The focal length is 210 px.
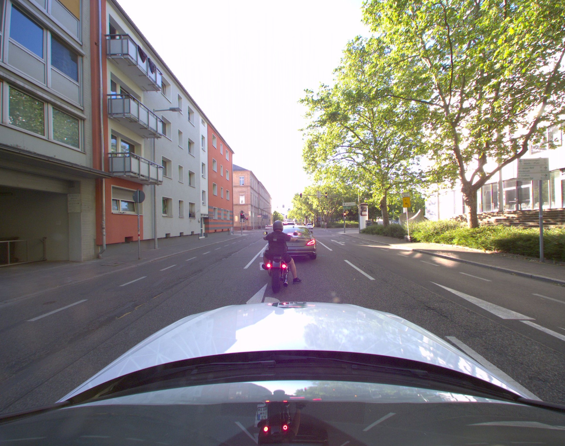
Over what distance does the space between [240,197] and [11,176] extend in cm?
4211

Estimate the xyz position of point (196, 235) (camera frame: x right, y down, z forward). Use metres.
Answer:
(-8.36, 1.31, 19.70)

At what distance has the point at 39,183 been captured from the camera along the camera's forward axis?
25.9 ft

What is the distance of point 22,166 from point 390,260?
13349mm

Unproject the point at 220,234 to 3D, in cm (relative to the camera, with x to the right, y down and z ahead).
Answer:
(-822, 154, 2629)

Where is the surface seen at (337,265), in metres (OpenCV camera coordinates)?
(1.79, 1.53, 7.50)

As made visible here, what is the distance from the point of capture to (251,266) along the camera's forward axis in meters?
7.73

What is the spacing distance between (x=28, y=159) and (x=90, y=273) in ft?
12.7

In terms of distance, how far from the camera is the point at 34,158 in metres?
6.51

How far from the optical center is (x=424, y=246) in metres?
12.0

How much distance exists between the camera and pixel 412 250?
38.3 ft

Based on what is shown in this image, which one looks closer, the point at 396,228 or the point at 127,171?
the point at 127,171

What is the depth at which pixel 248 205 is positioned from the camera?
48616 millimetres

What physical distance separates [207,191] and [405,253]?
62.4ft

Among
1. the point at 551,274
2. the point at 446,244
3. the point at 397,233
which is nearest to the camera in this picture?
the point at 551,274

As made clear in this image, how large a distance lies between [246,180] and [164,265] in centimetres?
4188

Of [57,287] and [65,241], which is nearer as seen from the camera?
[57,287]

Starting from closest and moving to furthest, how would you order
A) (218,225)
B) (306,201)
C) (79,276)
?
(79,276)
(218,225)
(306,201)

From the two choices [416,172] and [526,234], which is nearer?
[526,234]

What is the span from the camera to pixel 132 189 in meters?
11.6

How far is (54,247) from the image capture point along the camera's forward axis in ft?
29.7

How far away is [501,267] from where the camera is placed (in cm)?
680

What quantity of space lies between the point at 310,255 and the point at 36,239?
11.2 meters
